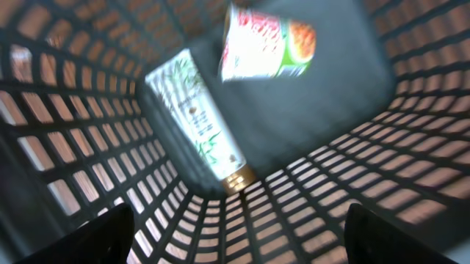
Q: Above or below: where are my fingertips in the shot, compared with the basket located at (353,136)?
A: below
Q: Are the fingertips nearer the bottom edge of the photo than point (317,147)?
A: yes
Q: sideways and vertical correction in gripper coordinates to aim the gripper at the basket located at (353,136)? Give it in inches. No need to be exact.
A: right by 6 inches and down by 3 inches
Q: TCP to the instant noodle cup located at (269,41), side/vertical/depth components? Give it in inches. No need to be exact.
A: right by 2 inches, up by 2 inches and forward by 9 inches
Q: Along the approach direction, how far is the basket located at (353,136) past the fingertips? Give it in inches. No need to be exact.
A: 9 inches
